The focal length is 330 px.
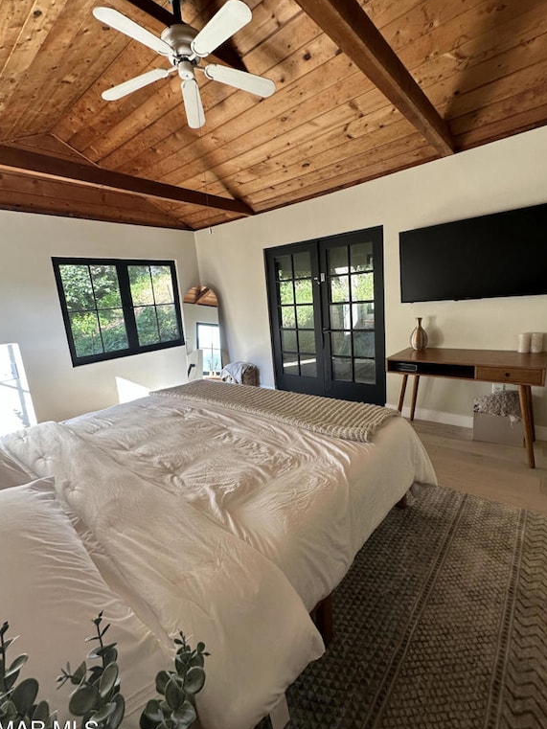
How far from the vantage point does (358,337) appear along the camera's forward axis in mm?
3617

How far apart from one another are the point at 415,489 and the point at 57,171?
3.42 metres

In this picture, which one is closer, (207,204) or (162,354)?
(207,204)

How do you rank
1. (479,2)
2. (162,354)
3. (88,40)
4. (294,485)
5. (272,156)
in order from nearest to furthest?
(294,485) < (479,2) < (88,40) < (272,156) < (162,354)

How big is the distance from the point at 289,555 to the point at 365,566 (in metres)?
0.87

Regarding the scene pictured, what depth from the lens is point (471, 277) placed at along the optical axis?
8.87ft

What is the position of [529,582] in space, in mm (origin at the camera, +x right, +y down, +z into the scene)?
(1136, 970, 1508)

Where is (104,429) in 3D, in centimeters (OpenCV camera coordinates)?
(-101, 39, 197)

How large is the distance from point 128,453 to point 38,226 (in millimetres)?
2995

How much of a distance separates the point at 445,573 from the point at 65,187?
4520mm

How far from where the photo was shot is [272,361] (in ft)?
14.6

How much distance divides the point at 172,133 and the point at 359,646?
3.76 metres

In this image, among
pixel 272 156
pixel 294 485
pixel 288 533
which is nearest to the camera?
pixel 288 533

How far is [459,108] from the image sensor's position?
7.85 ft

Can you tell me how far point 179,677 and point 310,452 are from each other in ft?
3.57

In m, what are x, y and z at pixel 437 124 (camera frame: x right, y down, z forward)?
(1.15, -1.69, 2.32)

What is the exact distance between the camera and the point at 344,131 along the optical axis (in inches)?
106

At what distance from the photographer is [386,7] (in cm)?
176

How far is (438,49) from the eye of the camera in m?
1.97

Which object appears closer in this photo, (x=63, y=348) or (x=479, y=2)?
(x=479, y=2)

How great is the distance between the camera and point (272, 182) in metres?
3.52

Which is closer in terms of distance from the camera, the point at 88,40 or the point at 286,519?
the point at 286,519

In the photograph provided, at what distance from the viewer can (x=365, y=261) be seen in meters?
3.40
